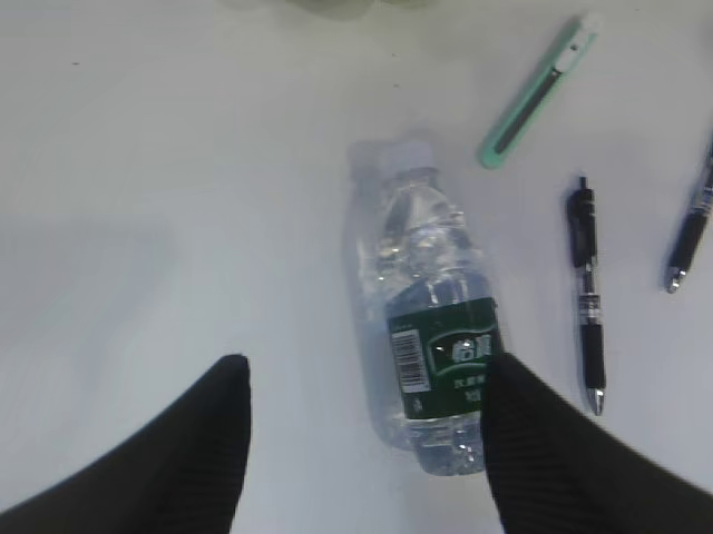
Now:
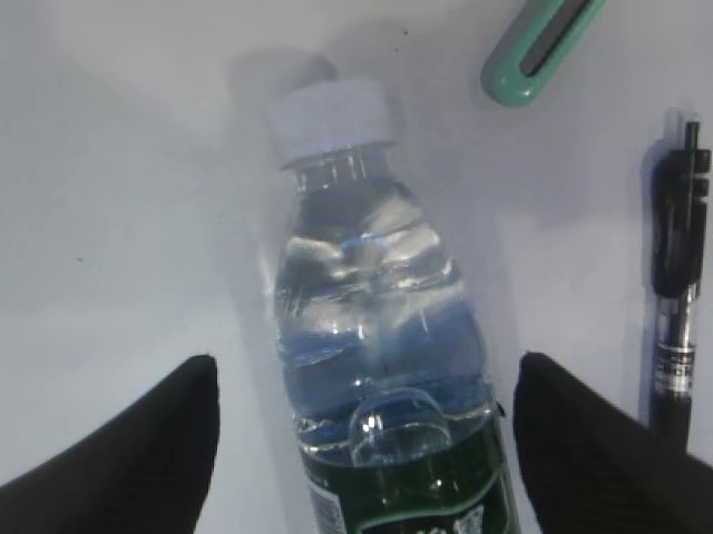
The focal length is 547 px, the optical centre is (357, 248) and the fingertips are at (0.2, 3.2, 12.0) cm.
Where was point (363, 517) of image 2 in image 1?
[431, 335]
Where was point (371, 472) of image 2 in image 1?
[433, 310]
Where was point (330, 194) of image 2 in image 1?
[406, 191]
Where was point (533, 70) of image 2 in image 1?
[500, 150]
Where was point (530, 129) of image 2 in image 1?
[501, 180]
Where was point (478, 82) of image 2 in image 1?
[474, 157]
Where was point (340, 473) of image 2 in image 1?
[417, 315]
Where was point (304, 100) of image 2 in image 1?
[393, 151]
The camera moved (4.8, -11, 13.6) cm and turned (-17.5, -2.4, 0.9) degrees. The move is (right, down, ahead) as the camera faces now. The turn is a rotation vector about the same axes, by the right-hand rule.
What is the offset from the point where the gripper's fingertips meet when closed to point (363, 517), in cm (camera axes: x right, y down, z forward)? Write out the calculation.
In image 1: (431, 335)
Lens distortion: small
Without the rotation = (431, 335) rotated by (17.5, 2.4, -0.9) degrees = (455, 165)
Parallax in y = 165 − 517 = -352 px
Pixels from centre = 165 − 248 = -83 px
Depth = (focal length × move down − pixels from centre × move ahead) ÷ parallax = (547 × (-11) − (-83) × 13.6) ÷ (-352) = (-6017 − (-1128.8)) ÷ (-352) = -4888.2 ÷ (-352) = 13.9 cm
Right of the camera = (x − centre x) × depth ÷ focal length = (363 − 357) × 13.9 ÷ 547 = 0.2 cm
Down from the camera = (y − centre y) × depth ÷ focal length = (517 − 248) × 13.9 ÷ 547 = 6.8 cm
From the fingertips = (right, down, depth) − fingertips = (0.2, 6.8, 13.9) − (0.2, 3.2, 12.0) = (0.0, 3.6, 1.9) cm
If I closed now, would that point be between the fingertips? no
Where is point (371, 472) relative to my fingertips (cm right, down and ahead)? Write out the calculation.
In image 1: (433, 310)
Lens distortion: small
Without the rotation = (433, 310) rotated by (17.5, 2.4, -0.9) degrees = (457, 140)
Parallax in y = 140 − 472 = -332 px
Pixels from centre = 140 − 248 = -108 px
Depth = (focal length × move down − pixels from centre × move ahead) ÷ parallax = (547 × (-11) − (-108) × 13.6) ÷ (-332) = (-6017 − (-1468.8)) ÷ (-332) = -4548.2 ÷ (-332) = 13.7 cm
Right of the camera = (x − centre x) × depth ÷ focal length = (371 − 357) × 13.7 ÷ 547 = 0.4 cm
Down from the camera = (y − centre y) × depth ÷ focal length = (472 − 248) × 13.7 ÷ 547 = 5.6 cm
From the fingertips = (right, down, depth) − fingertips = (0.4, 5.6, 13.7) − (0.2, 3.2, 12.0) = (0.2, 2.4, 1.7) cm
If I closed now, would that point be between the fingertips? no
